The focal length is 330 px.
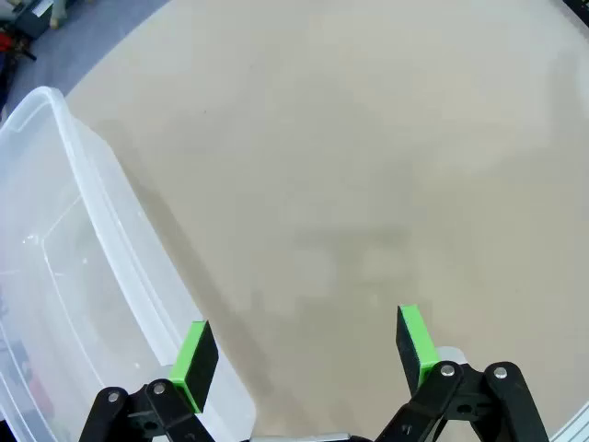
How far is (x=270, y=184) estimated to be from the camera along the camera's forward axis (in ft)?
0.869

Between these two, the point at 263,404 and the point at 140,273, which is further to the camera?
the point at 263,404

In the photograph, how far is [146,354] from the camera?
0.264 m

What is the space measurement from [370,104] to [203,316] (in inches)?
8.76

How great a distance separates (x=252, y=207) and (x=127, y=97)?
0.190m

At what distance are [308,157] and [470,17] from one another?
22.3 cm

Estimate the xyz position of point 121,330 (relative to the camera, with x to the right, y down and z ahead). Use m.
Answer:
(-0.161, 0.097, 0.271)

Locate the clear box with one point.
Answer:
(64, 231)

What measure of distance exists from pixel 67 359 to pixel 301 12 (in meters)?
0.431

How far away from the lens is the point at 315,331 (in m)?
0.246

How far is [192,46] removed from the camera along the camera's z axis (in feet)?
0.968

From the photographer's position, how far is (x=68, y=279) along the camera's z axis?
288 mm

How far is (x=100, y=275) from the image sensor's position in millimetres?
281

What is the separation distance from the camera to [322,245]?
0.253 metres

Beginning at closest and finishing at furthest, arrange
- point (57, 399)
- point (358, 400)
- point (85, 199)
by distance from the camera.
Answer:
point (85, 199), point (358, 400), point (57, 399)

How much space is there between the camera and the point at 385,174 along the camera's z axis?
250 mm

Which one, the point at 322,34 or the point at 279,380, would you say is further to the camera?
the point at 322,34

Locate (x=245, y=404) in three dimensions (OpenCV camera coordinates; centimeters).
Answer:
(-3.9, 14.0, 23.4)
